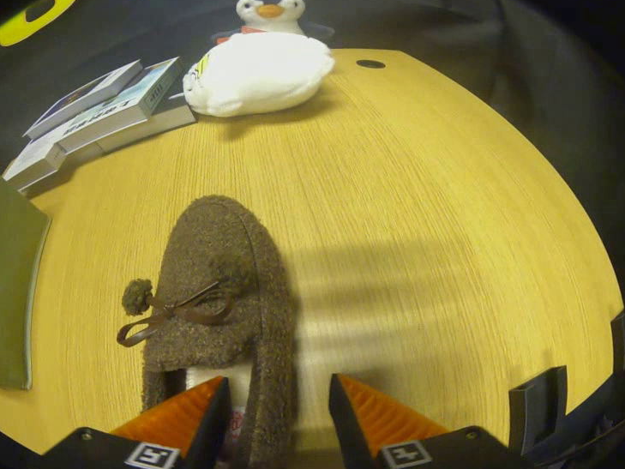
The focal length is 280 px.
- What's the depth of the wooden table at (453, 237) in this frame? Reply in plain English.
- From the lens, the wooden table at (453, 237) is about 22.0 centimetres away.
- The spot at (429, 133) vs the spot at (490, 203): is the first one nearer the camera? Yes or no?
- No.
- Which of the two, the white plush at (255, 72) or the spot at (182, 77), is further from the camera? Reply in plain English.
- Comparing how far the white plush at (255, 72) and the spot at (182, 77) are from the camera, the farther is the spot at (182, 77).
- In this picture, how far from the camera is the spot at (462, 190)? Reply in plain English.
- The photo places the spot at (462, 190) at a depth of 24.6 centimetres.
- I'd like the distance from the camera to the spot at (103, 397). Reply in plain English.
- The spot at (103, 397) has a depth from the camera of 15.3 centimetres.
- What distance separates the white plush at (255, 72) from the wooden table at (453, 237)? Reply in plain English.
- The real-world distance between the white plush at (255, 72) and the wooden table at (453, 237) is approximately 27.6 centimetres.
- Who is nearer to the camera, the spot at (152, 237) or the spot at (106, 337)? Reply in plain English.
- From the camera's viewpoint, the closer of the spot at (152, 237) and the spot at (106, 337) is the spot at (106, 337).
